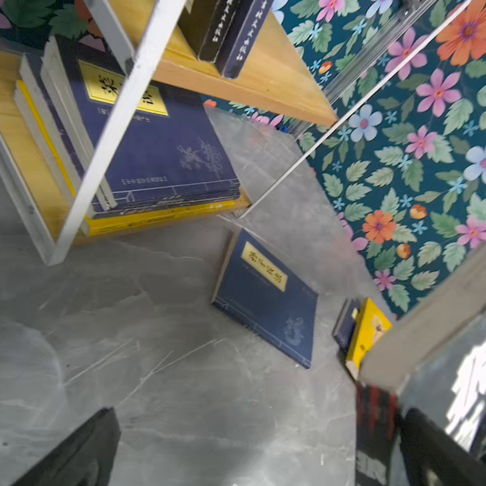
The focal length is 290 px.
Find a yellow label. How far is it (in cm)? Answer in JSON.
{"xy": [252, 256], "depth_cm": 44.7}
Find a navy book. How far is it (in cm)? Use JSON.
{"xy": [261, 294], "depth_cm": 42.8}
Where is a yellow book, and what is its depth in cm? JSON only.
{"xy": [373, 323], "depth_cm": 61.1}
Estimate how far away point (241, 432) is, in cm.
31.7
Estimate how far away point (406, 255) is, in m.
0.793
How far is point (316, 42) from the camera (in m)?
0.636
